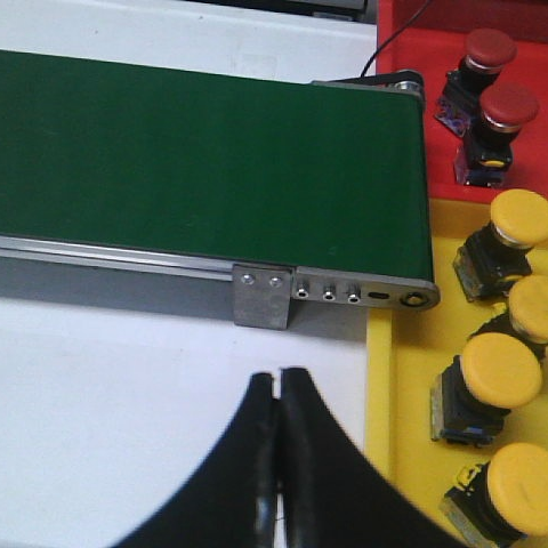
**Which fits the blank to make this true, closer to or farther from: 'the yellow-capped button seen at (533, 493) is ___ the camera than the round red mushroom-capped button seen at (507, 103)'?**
closer to

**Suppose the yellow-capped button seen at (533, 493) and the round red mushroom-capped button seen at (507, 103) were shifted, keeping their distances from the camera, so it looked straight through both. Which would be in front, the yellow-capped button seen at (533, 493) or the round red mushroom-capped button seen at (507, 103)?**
the yellow-capped button

